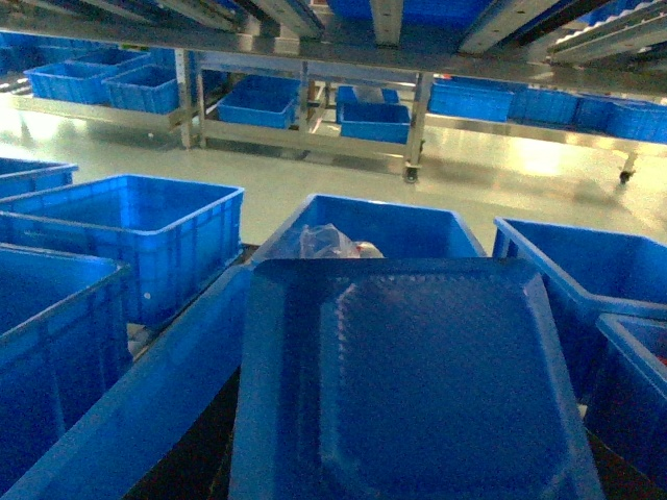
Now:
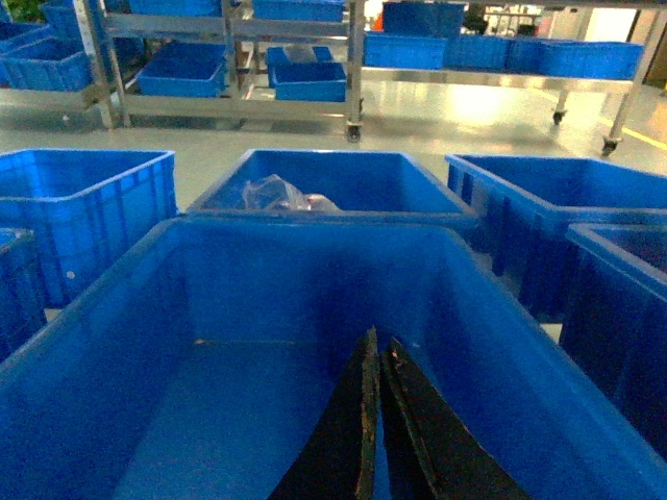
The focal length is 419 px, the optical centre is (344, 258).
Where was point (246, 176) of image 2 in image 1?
[305, 220]
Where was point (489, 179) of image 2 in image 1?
[531, 252]
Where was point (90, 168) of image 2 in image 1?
[171, 195]
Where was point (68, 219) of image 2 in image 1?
[152, 250]
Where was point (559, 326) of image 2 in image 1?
[584, 407]
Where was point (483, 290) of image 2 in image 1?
hidden
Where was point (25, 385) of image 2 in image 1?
[124, 408]
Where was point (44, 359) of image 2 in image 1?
[138, 388]
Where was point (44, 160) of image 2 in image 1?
[134, 185]
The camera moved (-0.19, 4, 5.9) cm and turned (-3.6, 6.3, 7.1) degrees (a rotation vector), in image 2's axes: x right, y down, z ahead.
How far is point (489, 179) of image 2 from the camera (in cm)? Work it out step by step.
In image 1: (531, 252)
Lens distortion: small
Without the rotation = (531, 252) rotated by (3.6, -6.3, -7.1) degrees = (475, 207)
Parallax in y = 207 - 179 = 28 px
Pixels from centre = 207 - 258 = -51 px
Depth = (focal length * move down - pixels from centre * move ahead) / parallax = (419 * 4 - (-51) * 5.9) / 28 = (1676 - (-300.9)) / 28 = 1976.9 / 28 = 70.6 cm
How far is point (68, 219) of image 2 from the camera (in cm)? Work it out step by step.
In image 1: (152, 250)
Lens distortion: small
Without the rotation = (152, 250) rotated by (3.6, -6.3, -7.1) degrees = (92, 251)
Parallax in y = 251 - 219 = 32 px
Pixels from centre = 251 - 258 = -7 px
Depth = (focal length * move down - pixels from centre * move ahead) / parallax = (419 * 4 - (-7) * 5.9) / 32 = (1676 - (-41.3)) / 32 = 1717.3 / 32 = 53.7 cm
